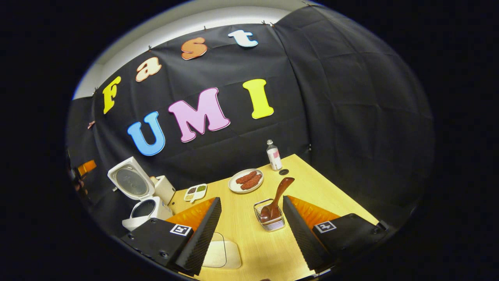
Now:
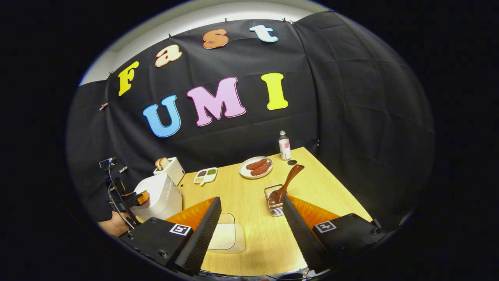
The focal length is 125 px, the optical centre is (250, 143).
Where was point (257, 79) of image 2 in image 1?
[238, 87]
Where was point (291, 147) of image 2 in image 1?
[281, 156]
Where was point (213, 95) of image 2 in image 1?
[195, 108]
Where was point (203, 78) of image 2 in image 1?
[183, 91]
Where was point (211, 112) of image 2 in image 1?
[194, 127]
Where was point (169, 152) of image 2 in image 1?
[156, 170]
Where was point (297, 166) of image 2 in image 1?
[287, 178]
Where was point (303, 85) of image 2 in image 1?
[287, 89]
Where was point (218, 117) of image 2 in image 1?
[202, 131]
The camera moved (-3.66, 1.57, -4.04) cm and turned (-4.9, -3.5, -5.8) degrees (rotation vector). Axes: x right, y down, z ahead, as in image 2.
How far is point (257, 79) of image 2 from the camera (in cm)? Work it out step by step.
In image 1: (238, 87)
Lens distortion: too large to triangulate
Estimated depth ≈ 75.7 cm
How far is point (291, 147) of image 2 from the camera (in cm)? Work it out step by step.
In image 1: (281, 156)
Lens distortion: small
Corrected for the turn = (281, 156) rotated by (4.9, 3.5, 5.8) degrees = (288, 149)
Parallax in x = 288 − 291 = -3 px, too small to triangulate
Estimated depth ≈ 96.0 cm
